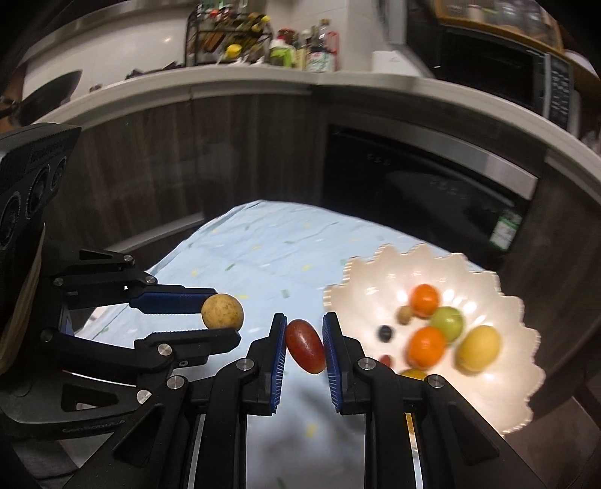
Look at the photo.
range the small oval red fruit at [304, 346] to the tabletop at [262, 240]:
31.6cm
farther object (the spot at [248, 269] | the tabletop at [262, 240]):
the tabletop at [262, 240]
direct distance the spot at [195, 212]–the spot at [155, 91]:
34.6cm
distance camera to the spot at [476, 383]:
18.9cm
